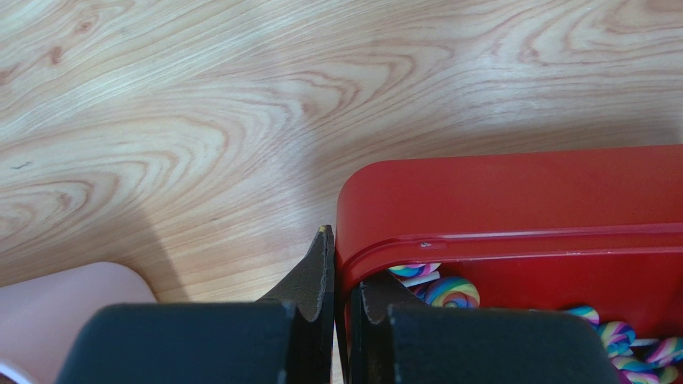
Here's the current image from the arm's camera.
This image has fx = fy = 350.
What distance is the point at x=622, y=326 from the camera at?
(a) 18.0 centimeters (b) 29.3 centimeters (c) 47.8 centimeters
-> a
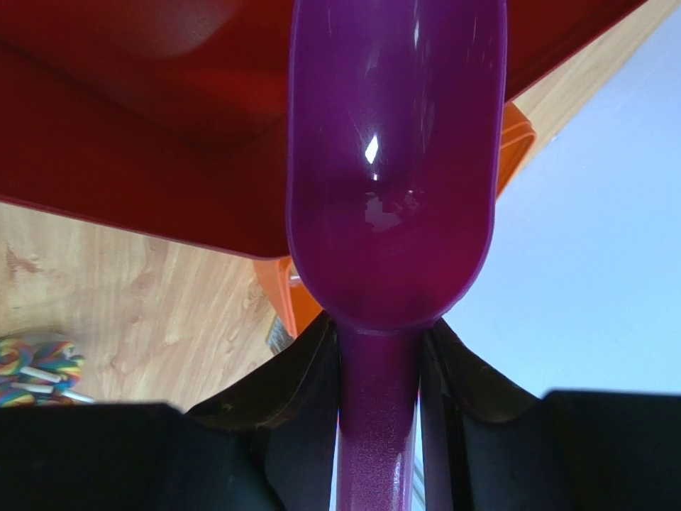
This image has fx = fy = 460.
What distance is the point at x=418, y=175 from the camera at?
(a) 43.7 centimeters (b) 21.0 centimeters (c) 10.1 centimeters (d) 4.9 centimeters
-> c
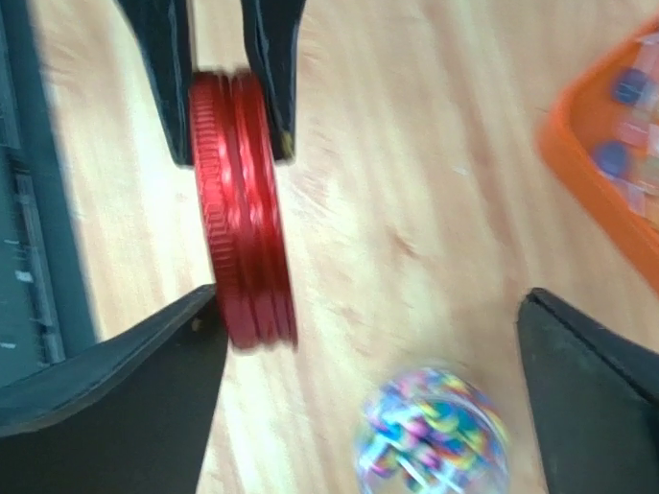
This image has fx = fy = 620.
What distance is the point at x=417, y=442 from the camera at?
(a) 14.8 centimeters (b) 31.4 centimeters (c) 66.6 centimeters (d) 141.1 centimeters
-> b
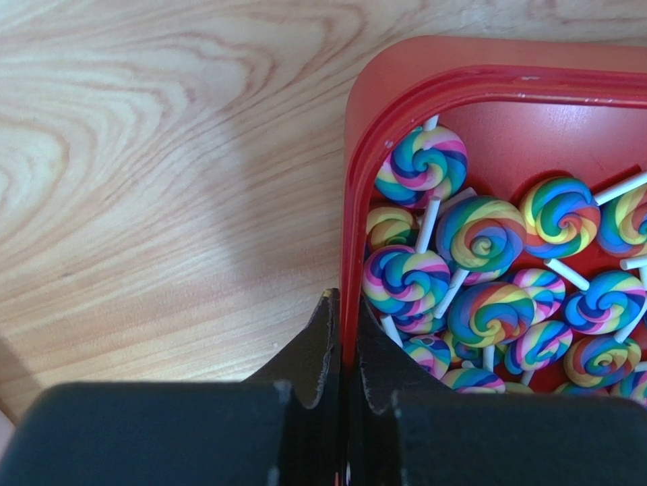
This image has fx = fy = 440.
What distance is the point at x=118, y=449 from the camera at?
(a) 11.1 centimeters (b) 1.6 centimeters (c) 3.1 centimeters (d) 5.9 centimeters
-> c
